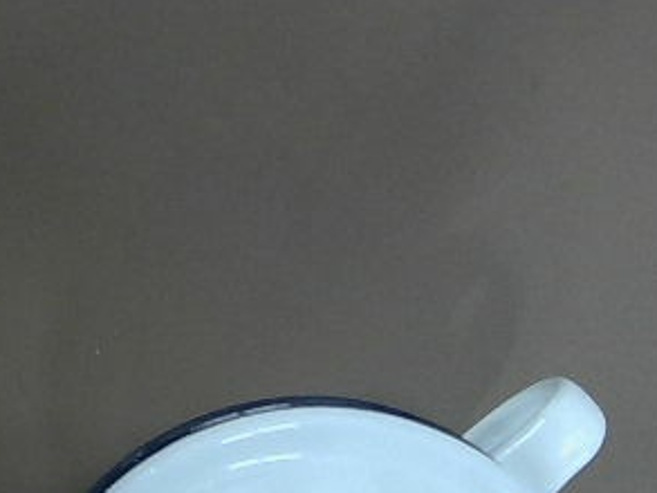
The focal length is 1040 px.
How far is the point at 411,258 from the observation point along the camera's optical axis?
29.3 cm

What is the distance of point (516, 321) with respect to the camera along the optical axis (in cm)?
29.2

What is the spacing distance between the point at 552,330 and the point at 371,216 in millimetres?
59

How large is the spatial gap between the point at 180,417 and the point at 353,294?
5.9 cm

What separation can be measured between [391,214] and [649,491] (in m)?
0.103

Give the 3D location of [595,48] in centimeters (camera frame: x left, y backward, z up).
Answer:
(-7.6, -30.3, 5.6)

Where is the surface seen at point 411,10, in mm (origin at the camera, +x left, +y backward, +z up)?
(-24, -303, 68)

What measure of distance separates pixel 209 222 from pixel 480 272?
7.7 cm

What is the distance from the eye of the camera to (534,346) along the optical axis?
0.954ft

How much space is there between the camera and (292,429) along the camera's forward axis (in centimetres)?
18.0

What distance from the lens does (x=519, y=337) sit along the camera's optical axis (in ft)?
0.955

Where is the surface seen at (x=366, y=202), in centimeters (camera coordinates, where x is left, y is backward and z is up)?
(-1.1, -29.4, 1.2)

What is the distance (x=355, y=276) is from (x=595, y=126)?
8.0cm

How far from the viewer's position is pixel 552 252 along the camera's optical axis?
295mm

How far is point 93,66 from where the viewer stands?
296 millimetres

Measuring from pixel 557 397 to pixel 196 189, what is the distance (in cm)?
11.9

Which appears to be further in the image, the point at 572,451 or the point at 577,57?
the point at 577,57

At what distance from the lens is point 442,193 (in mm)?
296

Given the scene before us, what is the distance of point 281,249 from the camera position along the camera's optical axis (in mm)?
292

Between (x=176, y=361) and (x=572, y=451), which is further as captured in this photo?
(x=176, y=361)
